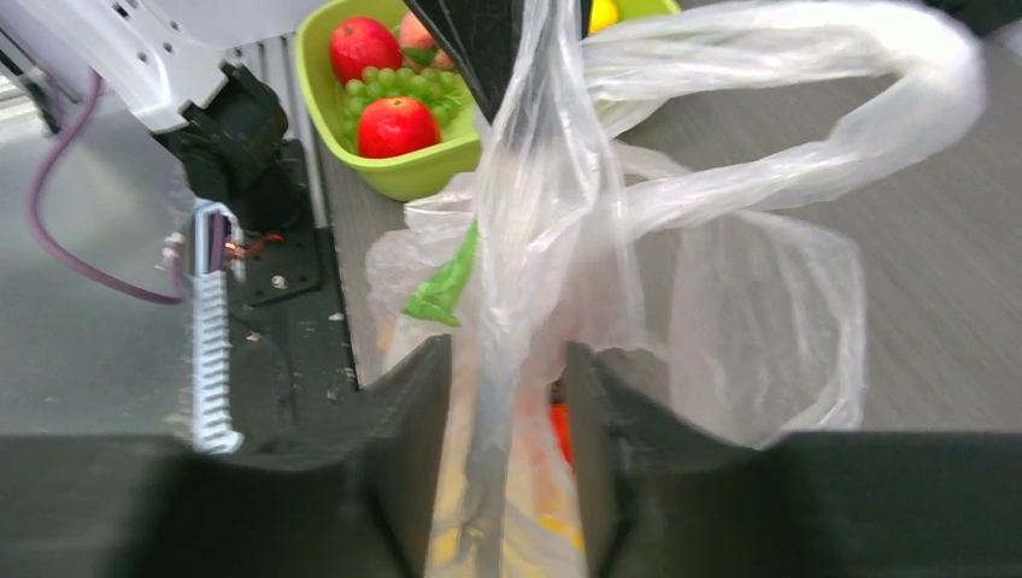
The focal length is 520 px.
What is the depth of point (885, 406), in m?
0.363
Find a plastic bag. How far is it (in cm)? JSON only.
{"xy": [655, 265], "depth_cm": 44.0}
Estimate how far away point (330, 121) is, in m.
0.497
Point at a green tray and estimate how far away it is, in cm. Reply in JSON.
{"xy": [410, 177], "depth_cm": 45.1}
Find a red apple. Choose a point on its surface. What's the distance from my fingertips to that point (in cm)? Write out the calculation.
Where the fingertips would meet: pixel (503, 349), depth: about 14.9 cm
Red apple: pixel (363, 42), depth: about 53.7 cm
Ahead = object depth - fingertip depth = 53.7 - 14.9 = 38.8 cm
Right of the fingertips: about -15.3 cm
Down from the fingertips: about -27.4 cm
Distance = sqrt(ahead^2 + right^2 + down^2) = sqrt(38.8^2 + (-15.3)^2 + (-27.4)^2) = 49.9 cm
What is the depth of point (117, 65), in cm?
34.1
